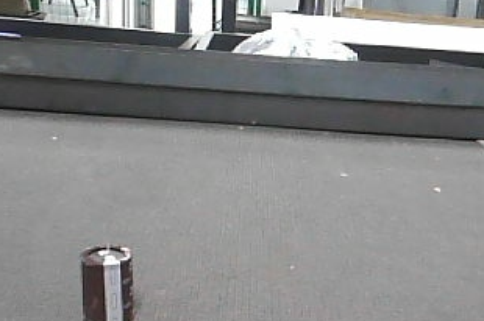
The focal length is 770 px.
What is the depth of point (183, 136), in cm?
86.6
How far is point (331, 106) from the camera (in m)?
0.94
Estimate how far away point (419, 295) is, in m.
0.54
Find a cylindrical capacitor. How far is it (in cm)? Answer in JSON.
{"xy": [108, 281], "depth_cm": 46.4}
